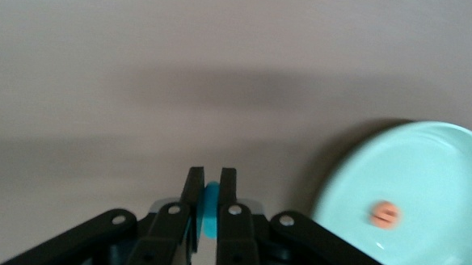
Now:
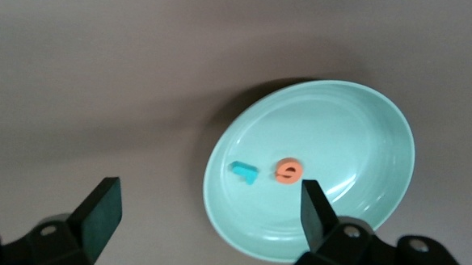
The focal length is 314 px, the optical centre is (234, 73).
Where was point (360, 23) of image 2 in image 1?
[464, 76]
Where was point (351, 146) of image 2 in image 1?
[438, 196]
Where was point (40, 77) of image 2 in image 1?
[177, 68]
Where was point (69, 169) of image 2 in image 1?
[169, 177]
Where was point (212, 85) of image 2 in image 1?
[333, 109]
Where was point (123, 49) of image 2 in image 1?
[265, 57]
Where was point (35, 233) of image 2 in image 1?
on the gripper
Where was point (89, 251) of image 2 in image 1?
on the gripper
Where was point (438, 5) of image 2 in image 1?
out of view
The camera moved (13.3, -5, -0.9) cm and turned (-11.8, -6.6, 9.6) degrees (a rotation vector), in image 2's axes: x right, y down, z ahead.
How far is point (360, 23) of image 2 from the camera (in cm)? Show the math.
In image 1: (464, 76)
Lens distortion: small
Corrected for the turn = (464, 76) rotated by (11.8, 6.6, -9.6) degrees = (526, -40)
Shift in x = 526 - 360 = 166 px
Pixels from centre = 526 - 234 = 292 px
Depth = (focal length · move right - pixels from centre · move ahead) / shift = (314 · 13.3 - 292 · (-0.9)) / 166 = (4176.2 - (-262.8)) / 166 = 4439 / 166 = 26.7 cm
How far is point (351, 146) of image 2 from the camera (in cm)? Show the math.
In image 1: (438, 196)
Lens distortion: small
Corrected for the turn = (438, 196) rotated by (11.8, 6.6, -9.6) degrees = (495, 94)
Shift in x = 495 - 351 = 144 px
Pixels from centre = 495 - 234 = 261 px
Depth = (focal length · move right - pixels from centre · move ahead) / shift = (314 · 13.3 - 261 · (-0.9)) / 144 = (4176.2 - (-234.9)) / 144 = 4411.1 / 144 = 30.6 cm
